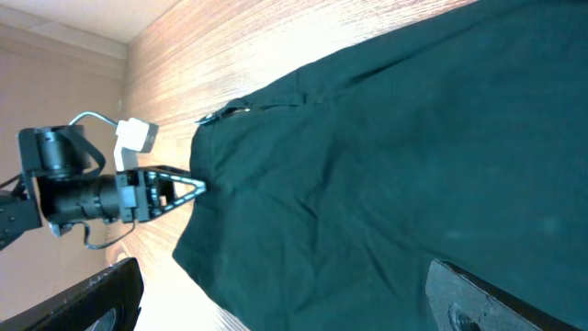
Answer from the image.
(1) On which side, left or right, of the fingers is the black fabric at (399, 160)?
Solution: The black fabric at (399, 160)? right.
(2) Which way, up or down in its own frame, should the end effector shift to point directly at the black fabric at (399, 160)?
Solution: It's down in the gripper's frame.
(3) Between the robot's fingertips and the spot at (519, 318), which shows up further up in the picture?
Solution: The robot's fingertips are further up in the picture.
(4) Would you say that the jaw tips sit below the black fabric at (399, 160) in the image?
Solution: Yes.
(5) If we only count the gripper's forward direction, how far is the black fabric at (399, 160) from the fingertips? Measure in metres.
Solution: Around 0.140 m forward.
